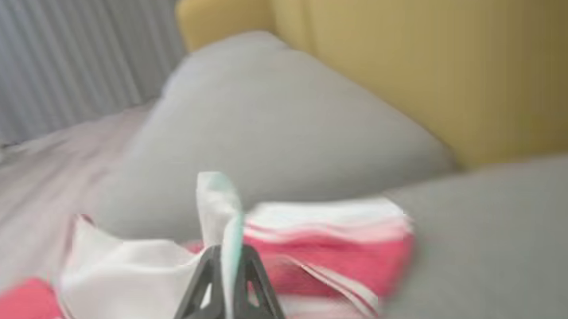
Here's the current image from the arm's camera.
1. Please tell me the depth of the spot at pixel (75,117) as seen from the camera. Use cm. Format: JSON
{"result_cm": 349.9}
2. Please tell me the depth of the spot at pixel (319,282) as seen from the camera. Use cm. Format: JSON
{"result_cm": 25.6}
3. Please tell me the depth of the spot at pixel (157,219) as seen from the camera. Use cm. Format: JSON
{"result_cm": 51.9}
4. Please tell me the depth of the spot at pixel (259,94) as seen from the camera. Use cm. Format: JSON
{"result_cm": 87.8}
